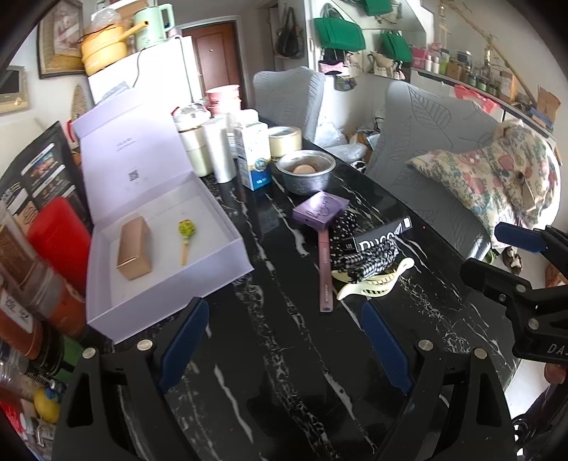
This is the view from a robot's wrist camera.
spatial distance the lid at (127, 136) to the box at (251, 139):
27.1cm
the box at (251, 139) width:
5.9cm
